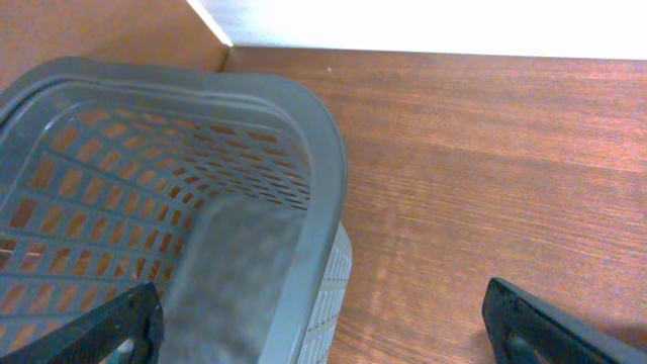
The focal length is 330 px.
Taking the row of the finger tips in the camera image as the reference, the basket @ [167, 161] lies above it.
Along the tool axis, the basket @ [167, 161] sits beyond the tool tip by 27.5cm.
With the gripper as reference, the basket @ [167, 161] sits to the left.
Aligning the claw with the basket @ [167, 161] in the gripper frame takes 18.1cm left and 7.0cm down.
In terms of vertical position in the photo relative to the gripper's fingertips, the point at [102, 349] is further down.
